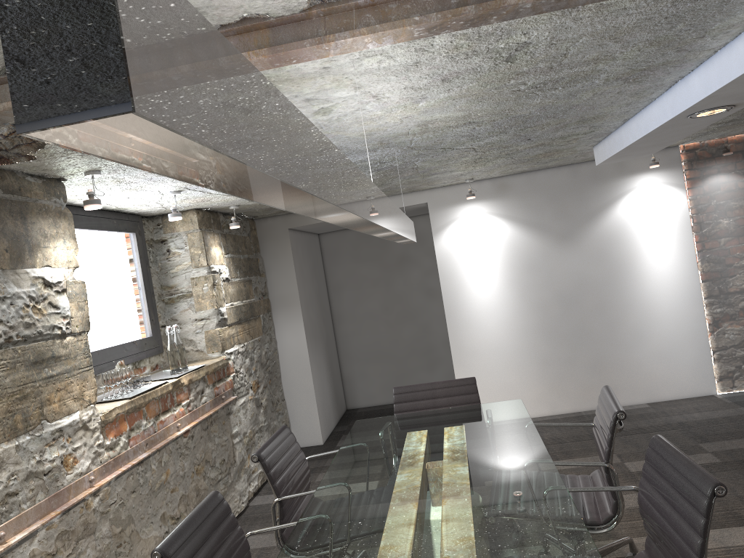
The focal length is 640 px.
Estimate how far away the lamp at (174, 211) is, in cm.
374.8
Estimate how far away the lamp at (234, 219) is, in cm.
478.3
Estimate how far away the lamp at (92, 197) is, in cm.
288.4
